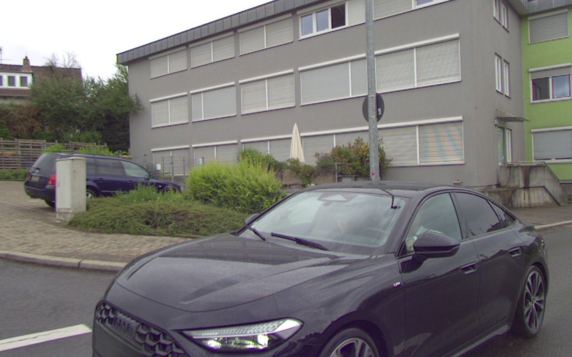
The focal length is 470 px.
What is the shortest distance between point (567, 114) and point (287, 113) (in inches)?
582

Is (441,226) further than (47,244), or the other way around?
(47,244)

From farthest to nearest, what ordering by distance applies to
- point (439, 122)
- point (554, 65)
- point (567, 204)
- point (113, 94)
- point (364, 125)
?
point (113, 94) > point (554, 65) > point (567, 204) > point (364, 125) > point (439, 122)

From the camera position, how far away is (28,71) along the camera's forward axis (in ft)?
124

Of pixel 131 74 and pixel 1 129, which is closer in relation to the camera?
pixel 1 129

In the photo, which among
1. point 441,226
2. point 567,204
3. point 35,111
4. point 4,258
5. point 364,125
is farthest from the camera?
point 35,111

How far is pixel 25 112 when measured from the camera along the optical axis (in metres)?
28.6

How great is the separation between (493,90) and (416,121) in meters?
3.84

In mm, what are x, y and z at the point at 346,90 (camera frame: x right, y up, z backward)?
(2789, 4001, -22434)

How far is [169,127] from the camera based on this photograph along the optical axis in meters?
29.7

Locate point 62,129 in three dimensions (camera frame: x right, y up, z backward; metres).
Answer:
(-14.88, 3.17, -29.86)

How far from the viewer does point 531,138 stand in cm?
2724

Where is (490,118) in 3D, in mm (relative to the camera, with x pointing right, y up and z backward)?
(8554, 2433, -20718)

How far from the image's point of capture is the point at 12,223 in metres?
9.49

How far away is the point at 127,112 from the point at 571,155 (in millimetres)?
27308

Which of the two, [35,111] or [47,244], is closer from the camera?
[47,244]

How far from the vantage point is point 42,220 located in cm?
978

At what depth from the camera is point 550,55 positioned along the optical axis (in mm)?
26609

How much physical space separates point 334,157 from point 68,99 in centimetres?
1979

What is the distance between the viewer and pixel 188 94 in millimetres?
28610

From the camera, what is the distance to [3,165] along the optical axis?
79.6ft

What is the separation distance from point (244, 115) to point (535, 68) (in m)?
16.0

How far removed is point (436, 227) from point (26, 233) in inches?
299
